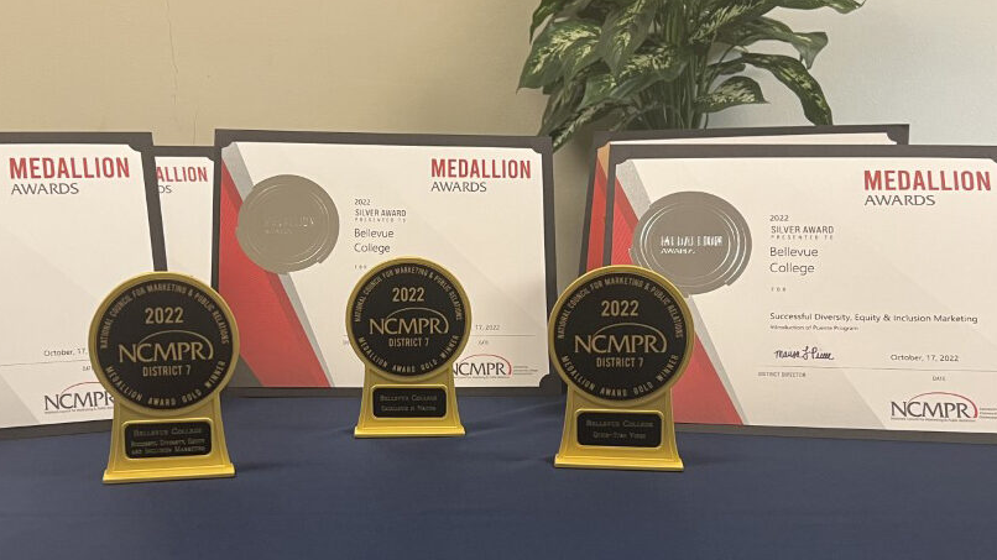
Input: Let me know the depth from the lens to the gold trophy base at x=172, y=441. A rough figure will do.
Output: 621 millimetres
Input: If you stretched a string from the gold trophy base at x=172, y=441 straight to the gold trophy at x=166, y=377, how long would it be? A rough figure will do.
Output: 43 millimetres
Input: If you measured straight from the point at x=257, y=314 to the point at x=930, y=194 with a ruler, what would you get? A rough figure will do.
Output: 528 millimetres
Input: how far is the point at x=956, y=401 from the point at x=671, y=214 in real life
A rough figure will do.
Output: 240 millimetres
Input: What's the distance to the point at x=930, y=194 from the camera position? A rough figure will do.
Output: 715 millimetres
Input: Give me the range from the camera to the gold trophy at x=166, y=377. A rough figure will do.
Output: 613 millimetres
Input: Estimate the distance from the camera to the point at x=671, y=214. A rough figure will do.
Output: 744 millimetres
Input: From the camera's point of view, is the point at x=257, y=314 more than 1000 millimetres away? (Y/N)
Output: N
